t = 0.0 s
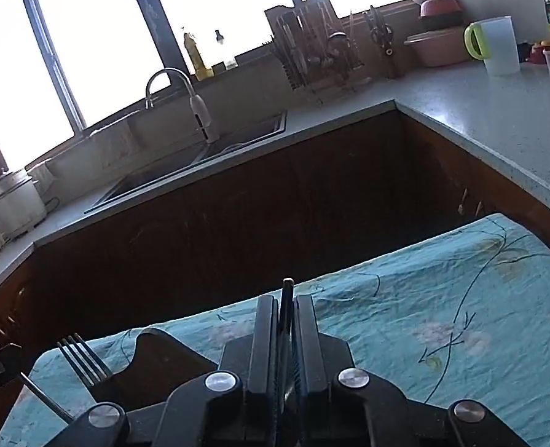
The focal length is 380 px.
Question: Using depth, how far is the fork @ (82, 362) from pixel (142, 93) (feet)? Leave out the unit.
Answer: 5.9

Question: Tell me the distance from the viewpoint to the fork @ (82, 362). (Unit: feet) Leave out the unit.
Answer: 0.7

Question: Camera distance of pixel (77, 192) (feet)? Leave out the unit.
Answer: 5.8

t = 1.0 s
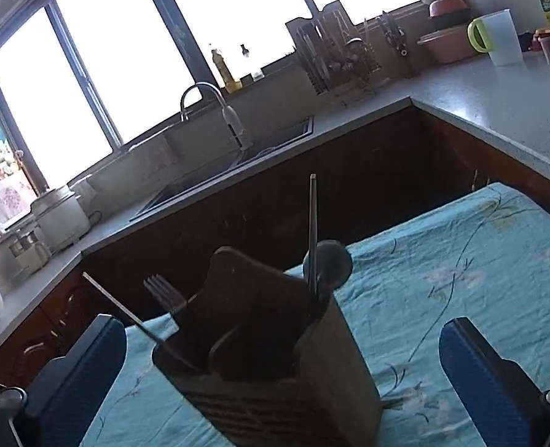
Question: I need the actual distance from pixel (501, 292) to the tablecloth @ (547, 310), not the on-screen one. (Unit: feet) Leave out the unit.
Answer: 0.2

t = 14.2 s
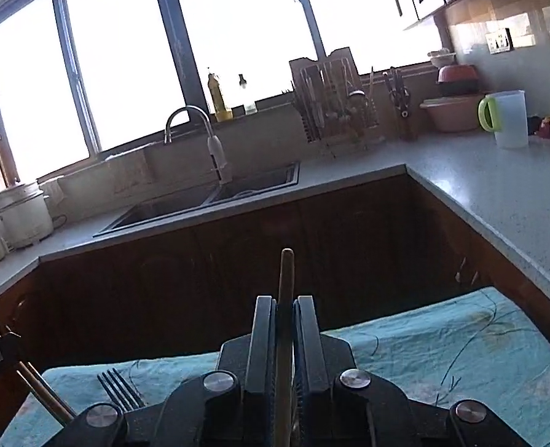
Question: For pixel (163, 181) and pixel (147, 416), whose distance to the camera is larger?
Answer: pixel (163, 181)

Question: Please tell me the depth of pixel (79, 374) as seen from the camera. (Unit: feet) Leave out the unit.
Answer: 1.8

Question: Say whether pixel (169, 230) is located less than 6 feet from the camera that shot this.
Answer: Yes

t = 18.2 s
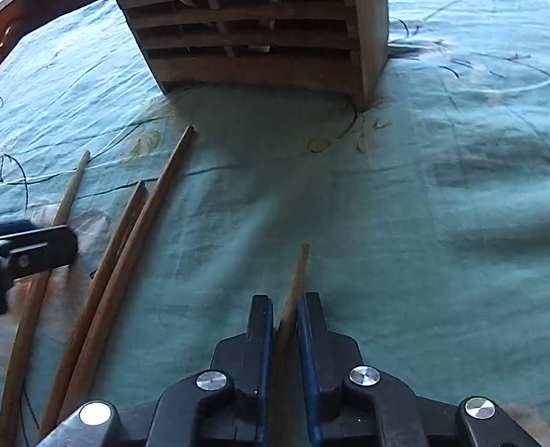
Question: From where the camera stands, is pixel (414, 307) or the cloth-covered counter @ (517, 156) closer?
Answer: pixel (414, 307)

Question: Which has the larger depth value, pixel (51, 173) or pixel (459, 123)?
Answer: pixel (51, 173)

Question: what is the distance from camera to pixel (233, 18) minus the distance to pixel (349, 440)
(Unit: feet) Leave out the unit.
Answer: 0.3

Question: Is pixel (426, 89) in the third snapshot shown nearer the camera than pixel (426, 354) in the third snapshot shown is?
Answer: No

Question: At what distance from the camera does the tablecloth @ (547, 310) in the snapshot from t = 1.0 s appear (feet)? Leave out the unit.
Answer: 0.9

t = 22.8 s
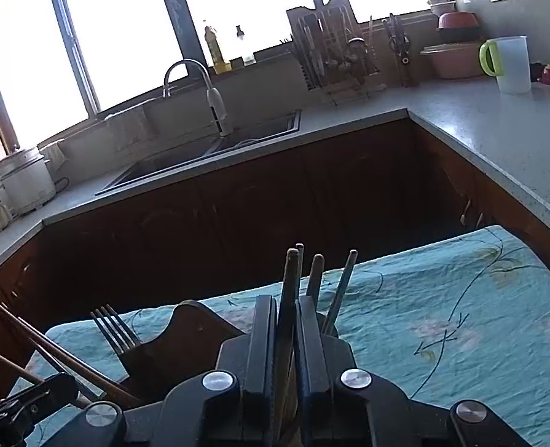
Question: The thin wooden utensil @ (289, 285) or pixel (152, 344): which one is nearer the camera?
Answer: thin wooden utensil @ (289, 285)

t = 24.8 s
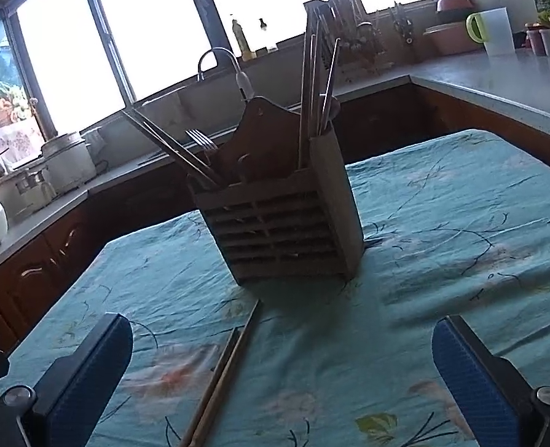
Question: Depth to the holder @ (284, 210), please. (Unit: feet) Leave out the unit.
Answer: 1.2

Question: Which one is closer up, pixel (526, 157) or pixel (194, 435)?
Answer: pixel (194, 435)

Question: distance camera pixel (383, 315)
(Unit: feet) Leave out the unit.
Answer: 1.0

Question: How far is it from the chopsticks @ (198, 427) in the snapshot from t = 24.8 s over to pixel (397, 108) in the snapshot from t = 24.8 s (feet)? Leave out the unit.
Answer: 4.1

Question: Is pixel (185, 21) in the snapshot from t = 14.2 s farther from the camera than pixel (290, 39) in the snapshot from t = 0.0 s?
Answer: Yes

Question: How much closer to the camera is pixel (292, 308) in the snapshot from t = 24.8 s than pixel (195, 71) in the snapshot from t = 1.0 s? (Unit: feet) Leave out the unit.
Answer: 4.9

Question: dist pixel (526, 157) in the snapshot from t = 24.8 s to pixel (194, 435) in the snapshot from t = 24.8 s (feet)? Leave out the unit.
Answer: 1.7

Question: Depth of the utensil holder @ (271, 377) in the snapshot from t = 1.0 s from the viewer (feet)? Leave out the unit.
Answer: 0.8

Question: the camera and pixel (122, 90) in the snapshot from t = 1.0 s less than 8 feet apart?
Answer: Yes

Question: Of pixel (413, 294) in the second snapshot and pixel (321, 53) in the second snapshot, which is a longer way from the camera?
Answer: pixel (321, 53) in the second snapshot

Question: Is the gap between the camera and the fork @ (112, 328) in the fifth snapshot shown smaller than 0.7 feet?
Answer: No

